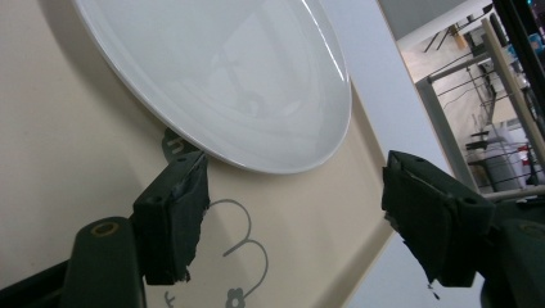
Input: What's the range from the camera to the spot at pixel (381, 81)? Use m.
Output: 0.358 m
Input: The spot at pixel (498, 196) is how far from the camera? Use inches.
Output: 60.2 in
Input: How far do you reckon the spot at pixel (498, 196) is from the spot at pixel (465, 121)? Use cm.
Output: 145.7 cm
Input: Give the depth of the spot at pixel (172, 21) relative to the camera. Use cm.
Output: 15.8 cm
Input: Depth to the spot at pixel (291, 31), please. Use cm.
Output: 23.8 cm
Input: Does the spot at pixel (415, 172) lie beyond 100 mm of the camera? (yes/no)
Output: no
